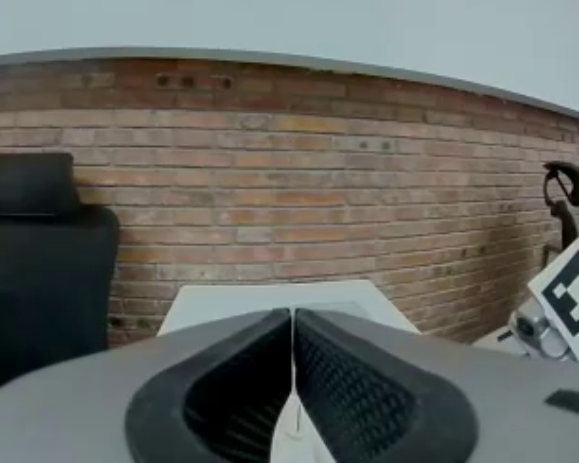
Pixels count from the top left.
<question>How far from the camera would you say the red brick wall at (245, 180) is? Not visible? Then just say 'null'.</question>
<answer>About 0.839 meters from the camera.</answer>
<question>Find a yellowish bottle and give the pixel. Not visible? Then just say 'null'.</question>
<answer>null</answer>
